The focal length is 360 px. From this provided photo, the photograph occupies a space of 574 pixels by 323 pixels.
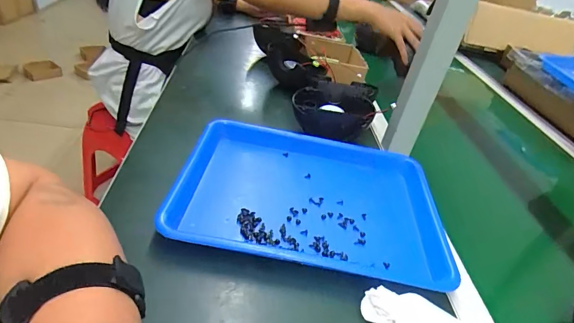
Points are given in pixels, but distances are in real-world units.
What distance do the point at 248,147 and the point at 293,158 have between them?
0.229ft

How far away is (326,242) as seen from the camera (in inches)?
16.56

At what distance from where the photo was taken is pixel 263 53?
82.9 centimetres

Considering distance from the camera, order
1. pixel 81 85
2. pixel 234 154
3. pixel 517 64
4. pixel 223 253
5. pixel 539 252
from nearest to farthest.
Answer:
pixel 223 253 → pixel 234 154 → pixel 539 252 → pixel 517 64 → pixel 81 85

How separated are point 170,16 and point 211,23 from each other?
0.08 metres

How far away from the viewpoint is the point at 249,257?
390 mm

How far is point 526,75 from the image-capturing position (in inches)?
35.41

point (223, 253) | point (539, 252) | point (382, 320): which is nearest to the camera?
point (382, 320)

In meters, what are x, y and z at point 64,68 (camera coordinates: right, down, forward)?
(-1.120, -0.469, 1.814)

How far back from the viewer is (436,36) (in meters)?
0.48

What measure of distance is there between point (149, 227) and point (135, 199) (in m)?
0.05

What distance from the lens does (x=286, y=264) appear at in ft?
1.27

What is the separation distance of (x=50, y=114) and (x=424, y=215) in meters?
1.75

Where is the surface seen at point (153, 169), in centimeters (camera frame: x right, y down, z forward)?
(-17.3, 1.1, 46.5)

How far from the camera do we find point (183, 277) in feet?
1.18

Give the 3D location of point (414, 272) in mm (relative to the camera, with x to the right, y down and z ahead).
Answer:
(138, 120, 389)

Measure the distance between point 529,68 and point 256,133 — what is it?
77.7 cm

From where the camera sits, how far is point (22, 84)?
5.475 feet

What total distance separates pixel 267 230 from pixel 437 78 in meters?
0.33

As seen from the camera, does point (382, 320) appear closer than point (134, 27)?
Yes

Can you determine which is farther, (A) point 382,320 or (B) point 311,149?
(B) point 311,149

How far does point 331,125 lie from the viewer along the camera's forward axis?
0.56m

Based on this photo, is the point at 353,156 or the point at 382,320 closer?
the point at 382,320
